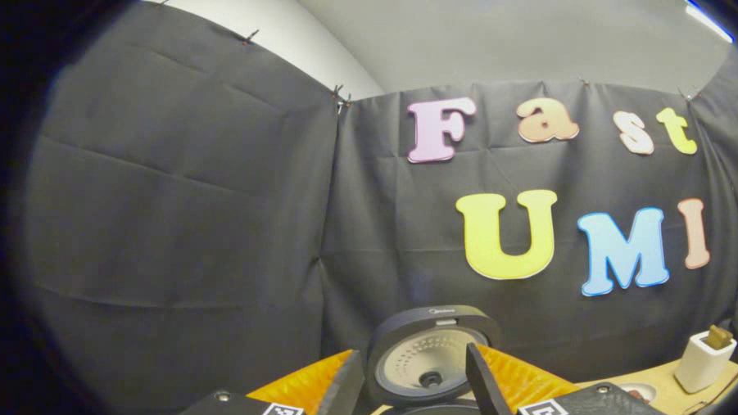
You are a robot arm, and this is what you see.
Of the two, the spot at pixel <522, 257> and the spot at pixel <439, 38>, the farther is the spot at pixel <439, 38>.
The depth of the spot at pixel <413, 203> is 97.0 cm.
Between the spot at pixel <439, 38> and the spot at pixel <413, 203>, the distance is 230.1 cm.
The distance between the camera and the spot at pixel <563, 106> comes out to 81.0 cm.
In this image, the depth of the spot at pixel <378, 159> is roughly 111.4 cm.
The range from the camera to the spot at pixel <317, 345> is 88.3 cm.
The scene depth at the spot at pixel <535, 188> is 78.2 cm.
